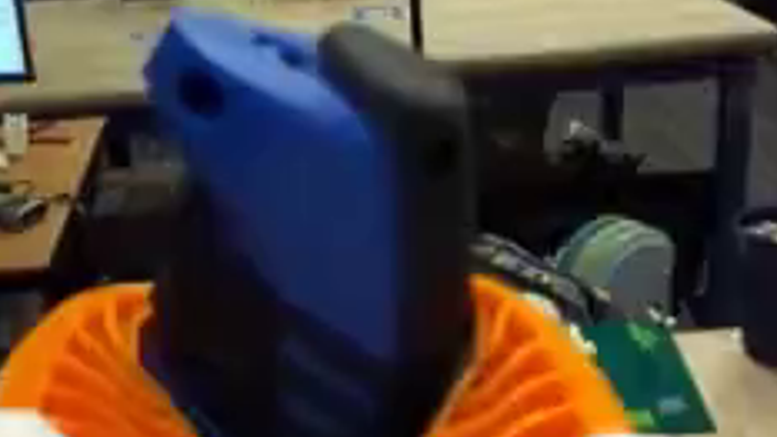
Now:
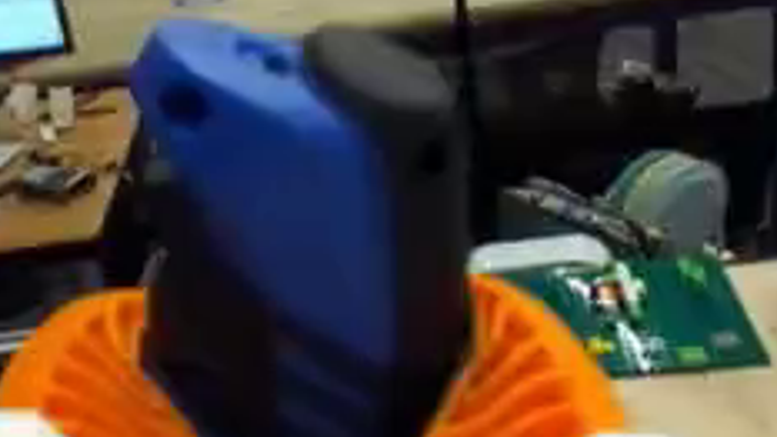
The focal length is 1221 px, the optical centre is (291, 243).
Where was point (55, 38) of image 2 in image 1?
[14, 63]
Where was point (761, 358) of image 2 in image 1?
[707, 425]
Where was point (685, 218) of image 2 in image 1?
[632, 283]
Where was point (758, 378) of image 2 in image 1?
out of view
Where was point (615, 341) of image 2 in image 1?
hidden
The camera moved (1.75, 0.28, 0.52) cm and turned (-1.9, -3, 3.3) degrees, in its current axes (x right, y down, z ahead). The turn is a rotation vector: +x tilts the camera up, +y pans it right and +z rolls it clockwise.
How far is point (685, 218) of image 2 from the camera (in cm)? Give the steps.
Same point in image 1: (632, 283)
Lens distortion: small
With the camera's turn undone = (632, 283) rotated by (1.9, 3, -3.3) degrees = (702, 221)
Parallax in x = 702 − 685 = 17 px
Pixels from centre = 702 − 291 = 411 px
Depth = (focal length × move right − pixels from centre × move ahead) ÷ parallax = (1221 × 1.75 − 411 × 0.52) ÷ 17 = (2136.75 − 213.72) ÷ 17 = 1923.03 ÷ 17 = 113.1 cm
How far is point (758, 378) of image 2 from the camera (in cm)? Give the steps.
Same point in image 1: out of view, so can't triangulate
Depth by eye ≈ 76.6 cm
